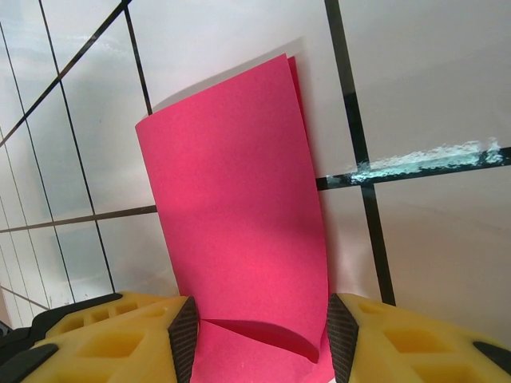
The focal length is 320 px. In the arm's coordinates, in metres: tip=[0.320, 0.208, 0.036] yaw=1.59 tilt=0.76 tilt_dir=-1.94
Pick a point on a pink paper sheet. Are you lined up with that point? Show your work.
Pink paper sheet: at (226, 153)
Spot straight below the gripper: (306, 282)
Offset right in the image ~ -0.035 m
Offset up in the image ~ 0.044 m
Image right, in the arm's axes = (cos(yaw), sin(yaw)) = (cos(1.59), sin(1.59)) = (-0.019, 1.000)
Image up, in the arm's axes = (-sin(yaw), cos(yaw)) = (-1.000, -0.019)
Move = offset right * image right + offset up * image up = -0.035 * (-0.019, 1.000) + 0.044 * (-1.000, -0.019) = (-0.043, -0.036) m
New position = tip + move = (0.320, 0.208) + (-0.043, -0.036) = (0.277, 0.172) m
Distance to move = sqrt((-0.043)**2 + (-0.036)**2) = 0.056 m
Lined up (within 0.02 m)? 0.056 >= 0.02, so no
